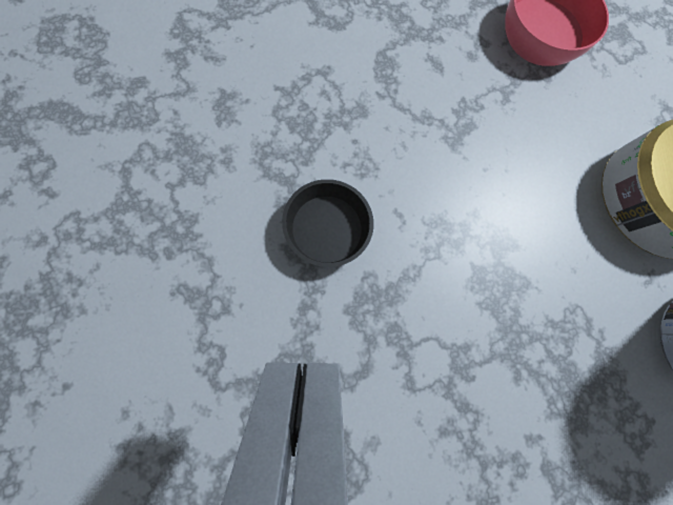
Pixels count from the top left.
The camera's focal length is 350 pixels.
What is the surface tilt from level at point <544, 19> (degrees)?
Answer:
0 deg.
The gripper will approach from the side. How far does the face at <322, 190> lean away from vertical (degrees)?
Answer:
13 deg.
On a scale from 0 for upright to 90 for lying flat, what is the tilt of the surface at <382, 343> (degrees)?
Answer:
90 deg.
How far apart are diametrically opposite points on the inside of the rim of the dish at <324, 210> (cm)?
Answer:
4.8 centimeters.
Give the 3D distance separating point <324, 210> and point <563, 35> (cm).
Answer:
22.4 centimeters.
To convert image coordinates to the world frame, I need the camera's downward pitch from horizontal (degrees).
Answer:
76 deg.
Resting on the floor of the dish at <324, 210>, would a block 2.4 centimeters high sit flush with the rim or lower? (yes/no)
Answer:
No.
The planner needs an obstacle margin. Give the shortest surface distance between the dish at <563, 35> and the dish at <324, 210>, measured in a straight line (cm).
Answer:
16.2 centimeters.
